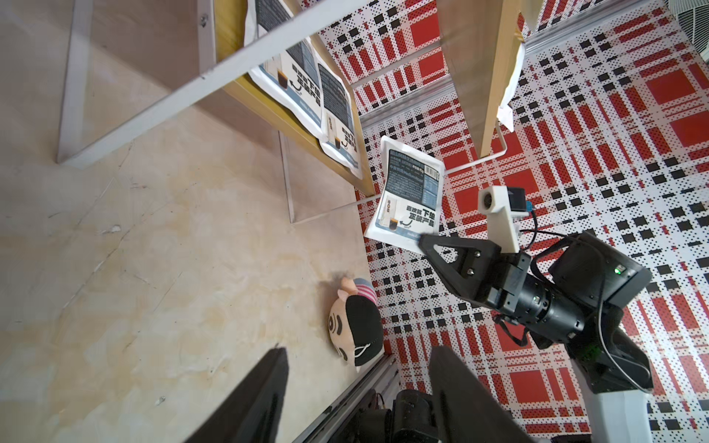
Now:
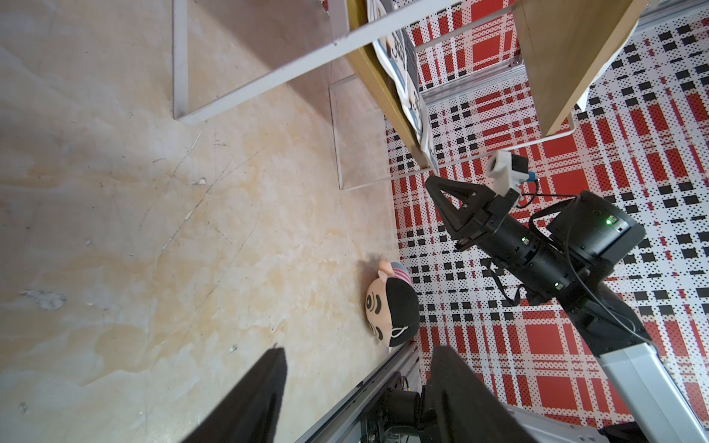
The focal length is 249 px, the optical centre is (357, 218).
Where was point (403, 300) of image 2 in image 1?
[365, 317]
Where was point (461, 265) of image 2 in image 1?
[429, 271]
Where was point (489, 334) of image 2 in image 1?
[462, 337]
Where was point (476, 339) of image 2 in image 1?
[450, 343]
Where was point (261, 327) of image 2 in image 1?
[196, 371]
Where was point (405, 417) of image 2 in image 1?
[376, 438]
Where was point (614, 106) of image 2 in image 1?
[550, 109]
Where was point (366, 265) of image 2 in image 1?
[328, 285]
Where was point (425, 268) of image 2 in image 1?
[397, 278]
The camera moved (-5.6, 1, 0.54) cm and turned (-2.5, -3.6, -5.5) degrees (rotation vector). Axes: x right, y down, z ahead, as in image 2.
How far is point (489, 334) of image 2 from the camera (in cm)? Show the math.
Match in image 1: (462, 337)
Lens distortion: small, but non-square pixels can throw off triangulation
Depth ≈ 68.5 cm
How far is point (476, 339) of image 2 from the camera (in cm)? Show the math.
Match in image 1: (450, 343)
Lens distortion: small, but non-square pixels can throw off triangulation
Depth ≈ 69.6 cm
